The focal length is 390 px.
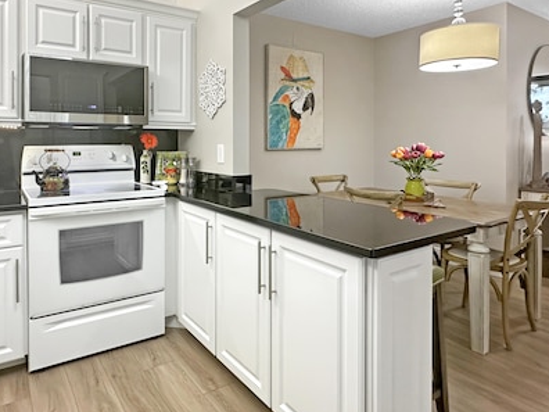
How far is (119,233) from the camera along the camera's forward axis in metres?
2.24

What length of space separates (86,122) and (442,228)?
1.94 m

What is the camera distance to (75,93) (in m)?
2.15

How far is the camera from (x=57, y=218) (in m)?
1.97

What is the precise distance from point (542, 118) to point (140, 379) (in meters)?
4.43

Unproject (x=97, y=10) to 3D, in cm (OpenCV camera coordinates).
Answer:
(-112, -124, 224)

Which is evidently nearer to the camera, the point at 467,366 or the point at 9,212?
the point at 9,212

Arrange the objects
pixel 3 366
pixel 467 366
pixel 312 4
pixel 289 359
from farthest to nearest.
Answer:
1. pixel 312 4
2. pixel 467 366
3. pixel 3 366
4. pixel 289 359

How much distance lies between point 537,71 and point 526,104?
37cm

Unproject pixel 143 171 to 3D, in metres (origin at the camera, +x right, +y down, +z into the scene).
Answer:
(-0.95, -0.25, 2.68)

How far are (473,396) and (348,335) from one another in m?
1.20

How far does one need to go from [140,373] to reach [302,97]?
3.04 meters

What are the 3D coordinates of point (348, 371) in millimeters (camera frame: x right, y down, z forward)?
(228, 536, 1400)

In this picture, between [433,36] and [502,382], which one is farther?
[433,36]

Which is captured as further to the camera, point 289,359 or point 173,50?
point 173,50

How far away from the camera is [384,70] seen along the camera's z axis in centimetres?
479

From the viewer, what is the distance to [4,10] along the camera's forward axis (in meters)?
1.94

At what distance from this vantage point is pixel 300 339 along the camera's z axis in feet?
5.23

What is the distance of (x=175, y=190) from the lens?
8.47ft

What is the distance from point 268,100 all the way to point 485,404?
2818 millimetres

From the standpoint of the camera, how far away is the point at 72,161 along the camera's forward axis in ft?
7.67

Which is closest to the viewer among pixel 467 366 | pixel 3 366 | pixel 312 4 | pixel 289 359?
pixel 289 359

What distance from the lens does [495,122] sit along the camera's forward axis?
156 inches
